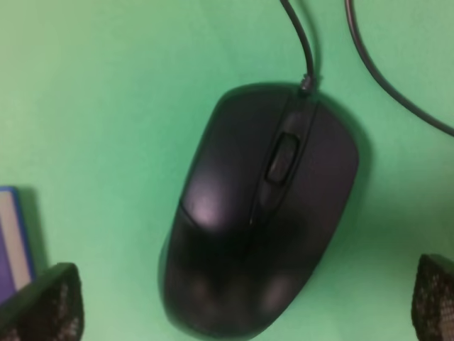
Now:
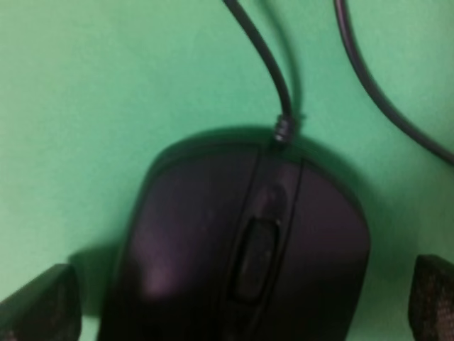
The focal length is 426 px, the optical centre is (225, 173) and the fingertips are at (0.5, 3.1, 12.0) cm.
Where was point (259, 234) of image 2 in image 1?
[286, 143]
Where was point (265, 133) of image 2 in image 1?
[295, 85]
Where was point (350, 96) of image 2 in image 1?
[354, 67]
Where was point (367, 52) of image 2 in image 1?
[366, 38]
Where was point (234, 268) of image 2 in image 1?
[271, 162]
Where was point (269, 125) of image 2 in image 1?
[298, 81]
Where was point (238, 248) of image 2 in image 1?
[275, 149]
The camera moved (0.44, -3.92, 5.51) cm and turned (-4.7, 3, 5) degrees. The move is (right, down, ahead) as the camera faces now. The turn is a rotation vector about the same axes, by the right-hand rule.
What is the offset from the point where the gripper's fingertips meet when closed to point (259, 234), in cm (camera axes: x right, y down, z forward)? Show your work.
In image 1: (286, 143)
Lens distortion: small
Without the rotation = (286, 143) rotated by (4.7, -3, -5) degrees = (260, 104)
Parallax in y = 104 − 234 = -130 px
Pixels from centre = 104 − 173 = -69 px
Depth = (focal length × move down − pixels from centre × move ahead) / parallax = (426 × (-3.92) − (-69) × 5.51) / (-130) = (-1669.92 − (-380.19)) / (-130) = -1289.73 / (-130) = 9.9 cm
Right of the camera = (x − centre x) × depth / focal length = (259 − 225) × 9.9 / 426 = 0.8 cm
Down from the camera = (y − centre y) × depth / focal length = (234 − 173) × 9.9 / 426 = 1.4 cm
Offset = (right, down, depth) − fingertips = (0.8, 1.4, 9.9) − (0.5, 3.1, 12.0) = (0.3, -1.7, -2.1) cm
If I closed now, would that point be between the fingertips? no
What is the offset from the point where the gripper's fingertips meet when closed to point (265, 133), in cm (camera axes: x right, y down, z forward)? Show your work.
In image 1: (295, 85)
Lens distortion: small
Without the rotation = (295, 85) rotated by (4.7, -3, -5) degrees = (264, 44)
Parallax in y = 44 − 133 = -89 px
Pixels from centre = 44 − 173 = -129 px
Depth = (focal length × move down − pixels from centre × move ahead) / parallax = (426 × (-3.92) − (-129) × 5.51) / (-89) = (-1669.92 − (-710.79)) / (-89) = -959.13 / (-89) = 10.8 cm
Right of the camera = (x − centre x) × depth / focal length = (265 − 225) × 10.8 / 426 = 1.0 cm
Down from the camera = (y − centre y) × depth / focal length = (133 − 173) × 10.8 / 426 = -1.0 cm
Offset = (right, down, depth) − fingertips = (1.0, -1.0, 10.8) − (0.5, 3.1, 12.0) = (0.5, -4.1, -1.2) cm
If I closed now, would that point be between the fingertips? no
